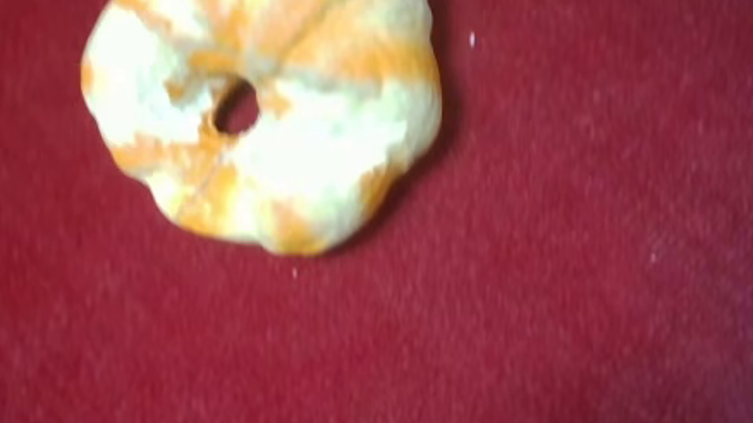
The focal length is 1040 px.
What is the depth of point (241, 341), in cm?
31.7
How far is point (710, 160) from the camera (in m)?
0.33
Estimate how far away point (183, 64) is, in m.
0.31
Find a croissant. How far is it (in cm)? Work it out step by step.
Pixel: (263, 73)
Edges: (96, 121), (434, 54)
Apparent span = sqrt((434 - 96)^2 + (121 - 54)^2) = 345 px
Real span: about 10.2 cm
Distance from the camera = focal length * real span / apparent span = 1040 * 10.2 / 345 = 30.7 cm
